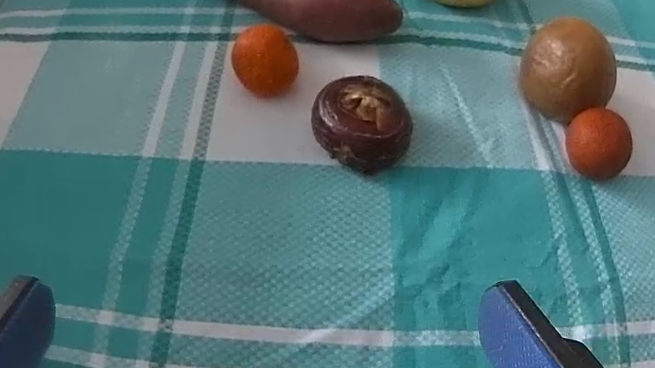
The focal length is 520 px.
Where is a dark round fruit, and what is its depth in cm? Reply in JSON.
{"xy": [360, 124], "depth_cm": 19.9}
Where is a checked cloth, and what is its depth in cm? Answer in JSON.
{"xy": [270, 242], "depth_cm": 19.0}
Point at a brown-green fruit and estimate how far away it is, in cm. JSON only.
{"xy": [568, 68], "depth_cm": 19.7}
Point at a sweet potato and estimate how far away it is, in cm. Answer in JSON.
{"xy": [323, 2], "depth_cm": 23.9}
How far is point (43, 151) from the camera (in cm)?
22.4
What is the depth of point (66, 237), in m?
0.20
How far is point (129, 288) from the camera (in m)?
0.18
